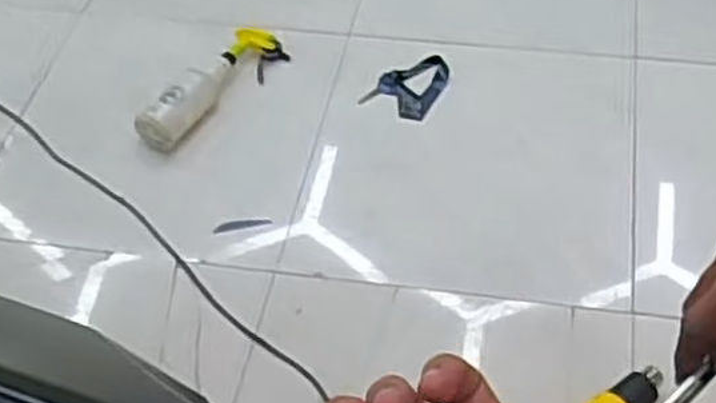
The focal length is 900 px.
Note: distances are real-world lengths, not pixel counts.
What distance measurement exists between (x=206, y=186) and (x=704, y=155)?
39.73 inches

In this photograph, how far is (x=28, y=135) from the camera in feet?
6.111

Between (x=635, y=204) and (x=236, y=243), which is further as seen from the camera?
(x=635, y=204)

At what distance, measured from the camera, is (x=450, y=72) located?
177.1 cm

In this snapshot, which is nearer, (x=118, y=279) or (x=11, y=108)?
(x=118, y=279)

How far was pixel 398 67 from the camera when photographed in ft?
6.075

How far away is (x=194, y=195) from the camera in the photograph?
1.778m

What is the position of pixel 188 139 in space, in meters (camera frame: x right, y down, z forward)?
(-0.328, -0.123, 1.795)

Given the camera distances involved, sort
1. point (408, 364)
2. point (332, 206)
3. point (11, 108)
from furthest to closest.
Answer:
1. point (11, 108)
2. point (332, 206)
3. point (408, 364)

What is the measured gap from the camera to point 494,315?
4.907ft

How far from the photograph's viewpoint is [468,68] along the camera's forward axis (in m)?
1.794

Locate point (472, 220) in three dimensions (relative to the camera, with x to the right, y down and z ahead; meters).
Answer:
(0.230, 0.038, 1.787)

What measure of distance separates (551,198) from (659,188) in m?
0.226

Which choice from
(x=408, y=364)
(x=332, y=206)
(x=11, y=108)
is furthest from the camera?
(x=11, y=108)

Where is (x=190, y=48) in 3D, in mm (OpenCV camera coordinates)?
(-350, -322, 1913)

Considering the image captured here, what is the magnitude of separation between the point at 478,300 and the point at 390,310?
0.149 m

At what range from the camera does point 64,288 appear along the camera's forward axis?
1636 mm

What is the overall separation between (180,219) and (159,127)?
0.186 m

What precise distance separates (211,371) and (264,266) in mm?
195

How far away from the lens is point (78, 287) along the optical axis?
1638 mm

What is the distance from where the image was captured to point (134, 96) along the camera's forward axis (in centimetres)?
183.5

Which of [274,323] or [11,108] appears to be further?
[11,108]

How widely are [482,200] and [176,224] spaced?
589 mm
